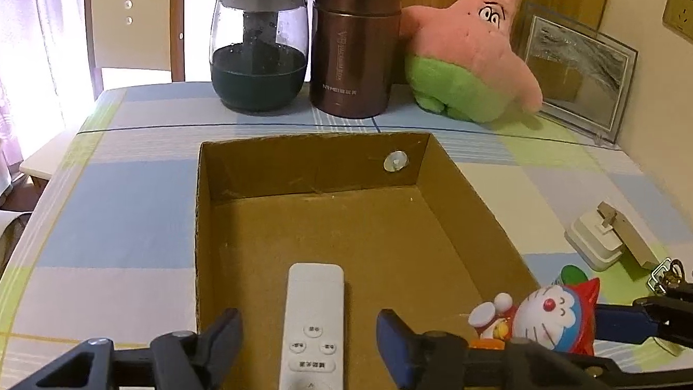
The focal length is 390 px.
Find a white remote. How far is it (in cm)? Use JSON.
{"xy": [311, 378], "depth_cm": 22.3}
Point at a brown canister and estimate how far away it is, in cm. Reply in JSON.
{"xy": [357, 1], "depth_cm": 39.2}
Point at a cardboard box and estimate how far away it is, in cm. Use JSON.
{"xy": [415, 242], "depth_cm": 33.2}
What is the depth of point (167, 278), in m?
0.288
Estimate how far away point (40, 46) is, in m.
1.098
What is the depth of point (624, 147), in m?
0.509
